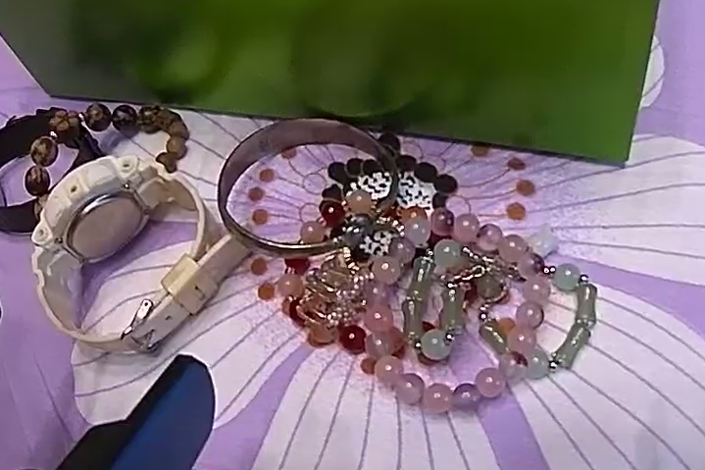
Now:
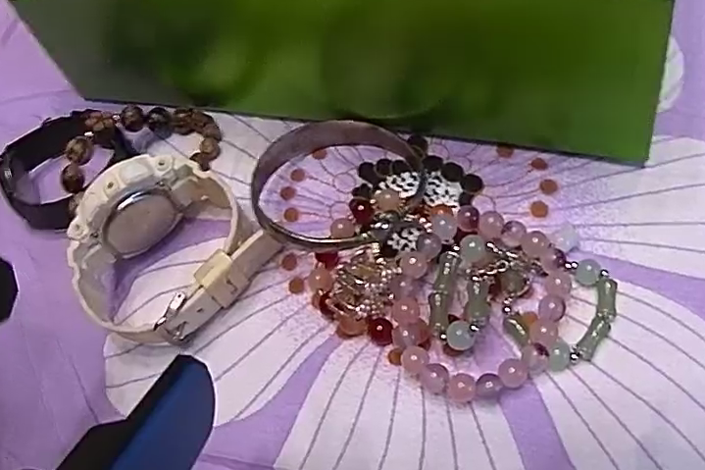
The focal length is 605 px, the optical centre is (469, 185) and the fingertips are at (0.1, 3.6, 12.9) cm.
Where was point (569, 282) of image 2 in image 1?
[547, 287]
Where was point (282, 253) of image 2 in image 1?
[250, 258]
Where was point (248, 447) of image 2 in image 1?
[221, 459]
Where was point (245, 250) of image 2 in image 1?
[213, 255]
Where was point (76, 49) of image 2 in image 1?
[42, 45]
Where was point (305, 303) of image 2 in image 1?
[275, 310]
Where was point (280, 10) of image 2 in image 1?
[250, 4]
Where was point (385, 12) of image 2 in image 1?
[358, 6]
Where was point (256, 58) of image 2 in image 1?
[224, 53]
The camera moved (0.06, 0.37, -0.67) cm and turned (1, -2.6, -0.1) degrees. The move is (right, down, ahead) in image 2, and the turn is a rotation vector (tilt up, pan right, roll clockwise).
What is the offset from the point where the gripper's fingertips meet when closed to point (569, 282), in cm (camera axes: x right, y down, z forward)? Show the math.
Match in image 1: (547, 287)
Lens distortion: small
With the camera's turn undone = (547, 287) rotated by (-1, 2.6, 0.1) degrees = (575, 299)
Parallax in y = 299 - 282 = 17 px
Pixels from centre = 299 - 185 = 114 px
Depth = (focal length · move down - pixels from centre · move ahead) / parallax = (605 · 0.37 - 114 · (-0.67)) / 17 = (223.85 - (-76.38)) / 17 = 300.23 / 17 = 17.7 cm
Right of the camera = (x - centre x) · depth / focal length = (569 - 469) · 17.7 / 605 = 2.9 cm
Down from the camera = (y - centre y) · depth / focal length = (282 - 185) · 17.7 / 605 = 2.8 cm
From the fingertips = (right, down, depth) - fingertips = (2.9, 2.8, 17.7) - (0.1, 3.6, 12.9) = (2.8, -0.8, 4.8) cm
If I closed now, would that point be between the fingertips? no
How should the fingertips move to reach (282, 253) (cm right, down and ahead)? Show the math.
Match in image 1: (250, 258)
Lens distortion: too large to triangulate
Estimated depth ≈ 20.2 cm
Right of the camera ≈ -6.5 cm
Down from the camera ≈ 2.4 cm
From the fingertips = (right, down, depth) - fingertips = (-6.5, 2.4, 20.2) - (0.1, 3.6, 12.9) = (-6.6, -1.2, 7.3) cm
If I closed now, would that point be between the fingertips? no
